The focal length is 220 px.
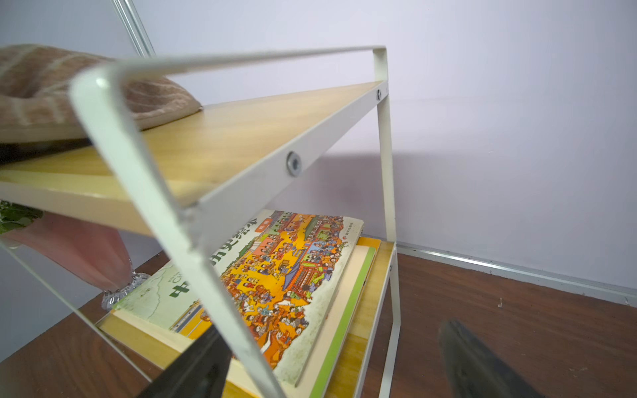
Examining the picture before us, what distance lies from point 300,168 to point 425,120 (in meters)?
0.353

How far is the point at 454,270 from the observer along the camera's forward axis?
0.449 m

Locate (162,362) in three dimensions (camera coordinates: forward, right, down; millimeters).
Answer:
(195, -140, 135)

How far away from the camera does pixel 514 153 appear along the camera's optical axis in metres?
0.339

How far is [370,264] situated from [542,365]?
0.279m

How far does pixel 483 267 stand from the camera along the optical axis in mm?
434

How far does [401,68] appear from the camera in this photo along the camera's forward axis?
0.355 metres

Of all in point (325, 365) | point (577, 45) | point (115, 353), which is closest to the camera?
point (325, 365)

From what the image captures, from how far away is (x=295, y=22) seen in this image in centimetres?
39.9

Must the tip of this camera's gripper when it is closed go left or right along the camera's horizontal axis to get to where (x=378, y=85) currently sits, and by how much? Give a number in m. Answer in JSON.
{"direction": "right", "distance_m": 0.049}

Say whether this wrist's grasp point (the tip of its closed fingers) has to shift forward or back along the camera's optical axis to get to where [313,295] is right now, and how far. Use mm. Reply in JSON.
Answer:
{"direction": "forward", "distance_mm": 136}

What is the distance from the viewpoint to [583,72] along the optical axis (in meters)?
0.271

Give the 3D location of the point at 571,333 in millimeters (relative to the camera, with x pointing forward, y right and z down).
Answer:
(325, 364, 186)

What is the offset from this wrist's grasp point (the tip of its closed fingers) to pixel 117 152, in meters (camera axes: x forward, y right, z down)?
(-0.041, -0.050, -0.061)

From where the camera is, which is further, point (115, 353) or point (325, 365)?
point (115, 353)

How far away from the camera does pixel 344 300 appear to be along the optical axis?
0.738 ft

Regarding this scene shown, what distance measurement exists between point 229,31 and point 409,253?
1.940 feet

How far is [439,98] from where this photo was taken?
0.351 metres

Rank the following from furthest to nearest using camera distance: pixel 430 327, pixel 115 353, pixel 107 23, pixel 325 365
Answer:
pixel 107 23 > pixel 115 353 > pixel 430 327 > pixel 325 365

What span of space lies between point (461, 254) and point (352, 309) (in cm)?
35.0

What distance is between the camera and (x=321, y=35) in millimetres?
389

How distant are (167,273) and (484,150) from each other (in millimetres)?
495

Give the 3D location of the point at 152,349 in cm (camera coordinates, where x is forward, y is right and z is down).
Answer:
(20.7, -15.8, 13.2)

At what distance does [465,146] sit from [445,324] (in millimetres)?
355

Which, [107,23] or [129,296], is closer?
[129,296]

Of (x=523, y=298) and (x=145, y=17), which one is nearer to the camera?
(x=523, y=298)

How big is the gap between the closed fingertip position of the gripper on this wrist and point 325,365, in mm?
119
